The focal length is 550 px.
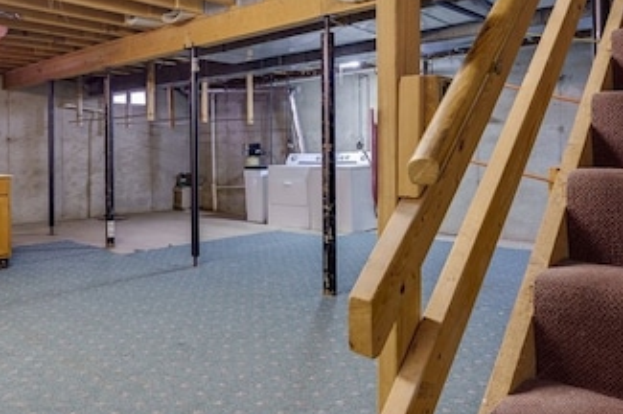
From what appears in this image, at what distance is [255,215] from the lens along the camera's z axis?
345 inches

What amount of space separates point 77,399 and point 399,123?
6.64 ft

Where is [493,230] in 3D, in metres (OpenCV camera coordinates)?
(0.39, 0.05, 1.36)

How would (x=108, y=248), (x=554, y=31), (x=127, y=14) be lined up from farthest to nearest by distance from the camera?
(x=108, y=248), (x=127, y=14), (x=554, y=31)

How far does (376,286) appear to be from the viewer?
3.22 ft

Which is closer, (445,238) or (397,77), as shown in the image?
(397,77)

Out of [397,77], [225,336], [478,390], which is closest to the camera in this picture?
[397,77]

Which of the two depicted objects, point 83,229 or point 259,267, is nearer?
point 259,267

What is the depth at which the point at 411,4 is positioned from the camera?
4.33ft

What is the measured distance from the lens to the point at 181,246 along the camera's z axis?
21.2ft

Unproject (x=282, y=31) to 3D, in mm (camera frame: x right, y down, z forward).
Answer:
(-277, -1624, 4987)

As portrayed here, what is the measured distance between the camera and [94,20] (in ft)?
16.9

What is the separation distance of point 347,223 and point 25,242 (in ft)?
14.2

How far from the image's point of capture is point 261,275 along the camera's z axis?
16.7ft

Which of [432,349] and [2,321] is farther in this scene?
[2,321]

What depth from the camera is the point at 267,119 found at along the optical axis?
10.2m

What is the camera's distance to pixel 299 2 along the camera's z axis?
446 centimetres

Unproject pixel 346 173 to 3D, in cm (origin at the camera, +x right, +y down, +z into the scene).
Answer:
(42, -49, 788)

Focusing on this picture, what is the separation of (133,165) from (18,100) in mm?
2373

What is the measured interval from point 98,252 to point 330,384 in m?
4.12

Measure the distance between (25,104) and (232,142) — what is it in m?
3.79

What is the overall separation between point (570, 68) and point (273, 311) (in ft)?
15.7

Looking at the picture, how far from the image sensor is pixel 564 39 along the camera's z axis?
1738 millimetres
